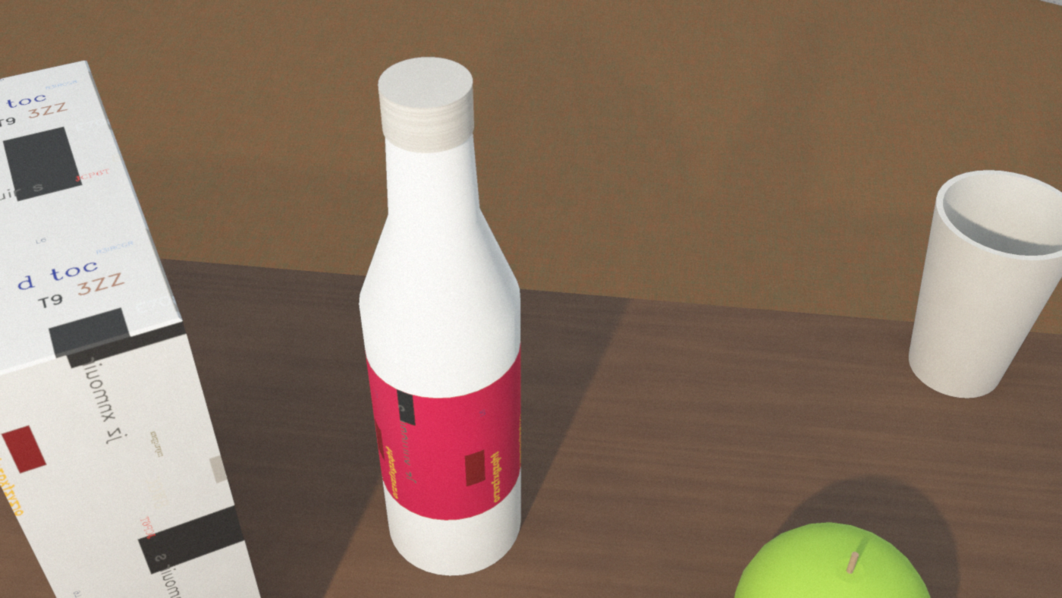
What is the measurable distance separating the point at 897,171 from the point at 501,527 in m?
1.729

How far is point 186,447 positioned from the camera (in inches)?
14.04

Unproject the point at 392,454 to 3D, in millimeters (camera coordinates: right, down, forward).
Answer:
(-55, 62, 456)

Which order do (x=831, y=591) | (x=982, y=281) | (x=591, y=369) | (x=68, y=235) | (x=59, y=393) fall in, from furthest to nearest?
1. (x=591, y=369)
2. (x=982, y=281)
3. (x=831, y=591)
4. (x=68, y=235)
5. (x=59, y=393)

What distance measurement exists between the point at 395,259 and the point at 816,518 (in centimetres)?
24.6

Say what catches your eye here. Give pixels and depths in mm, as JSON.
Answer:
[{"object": "cup", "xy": [983, 282], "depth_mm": 518}]

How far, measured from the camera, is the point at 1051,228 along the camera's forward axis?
0.544 m

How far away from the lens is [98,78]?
2267mm

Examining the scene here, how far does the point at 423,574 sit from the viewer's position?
0.500 meters

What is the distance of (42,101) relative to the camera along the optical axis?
0.405m

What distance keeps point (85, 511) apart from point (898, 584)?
0.283 m

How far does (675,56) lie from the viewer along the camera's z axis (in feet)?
7.671

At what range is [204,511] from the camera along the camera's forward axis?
0.379 metres

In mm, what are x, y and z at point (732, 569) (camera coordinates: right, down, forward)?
(88, 119, 502)

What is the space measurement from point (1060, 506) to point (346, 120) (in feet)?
5.885

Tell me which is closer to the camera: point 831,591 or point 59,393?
point 59,393

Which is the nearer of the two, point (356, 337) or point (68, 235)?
point (68, 235)

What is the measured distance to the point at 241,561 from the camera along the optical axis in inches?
15.88
